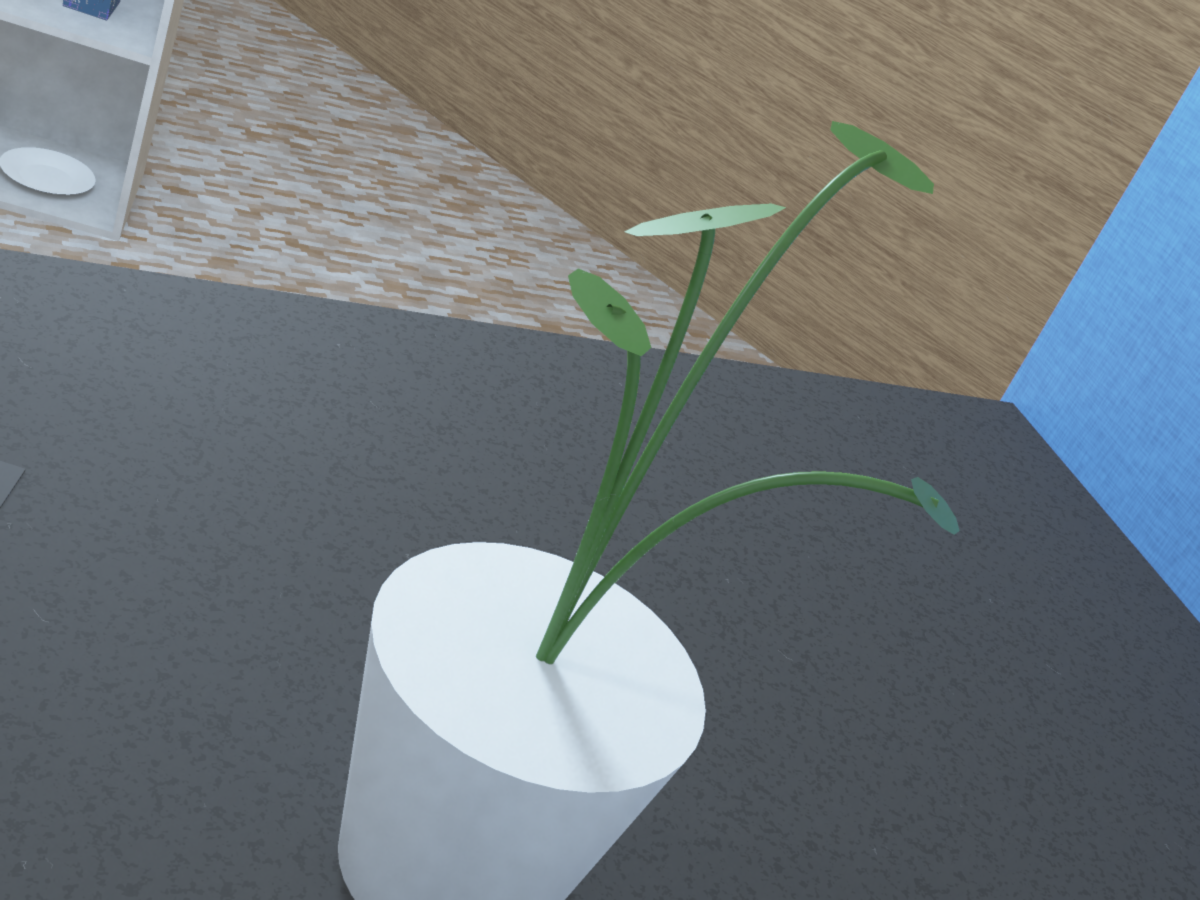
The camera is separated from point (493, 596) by 552mm.
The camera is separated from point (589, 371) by 939mm.
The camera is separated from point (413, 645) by 515mm.
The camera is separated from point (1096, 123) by 2559mm.
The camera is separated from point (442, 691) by 503mm.
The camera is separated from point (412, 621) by 525mm.
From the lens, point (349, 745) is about 620mm away.
